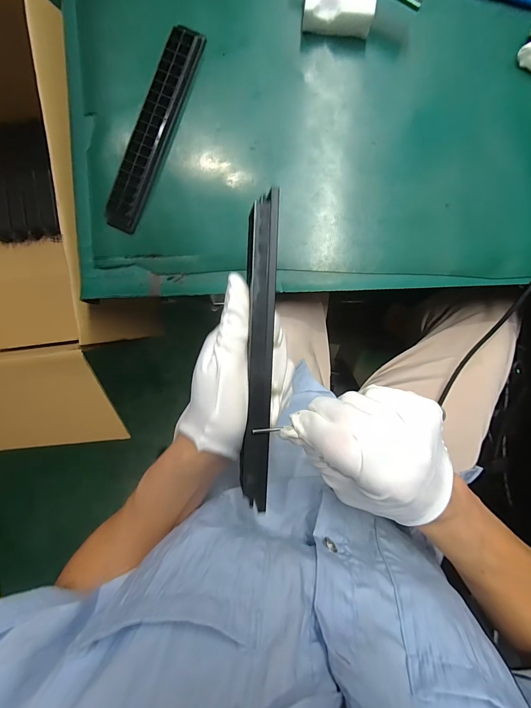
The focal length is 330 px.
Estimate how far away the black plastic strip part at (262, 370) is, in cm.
22.9
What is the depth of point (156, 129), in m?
0.359
